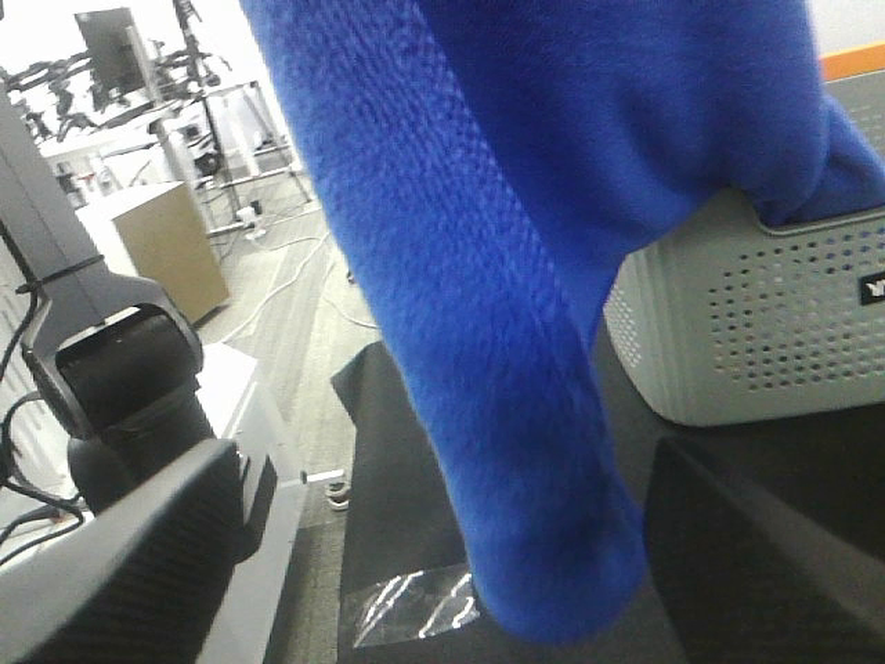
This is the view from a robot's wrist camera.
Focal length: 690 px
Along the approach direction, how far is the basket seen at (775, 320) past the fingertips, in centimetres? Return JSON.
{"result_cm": 23.7}
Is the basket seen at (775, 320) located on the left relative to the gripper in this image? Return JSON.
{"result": false}
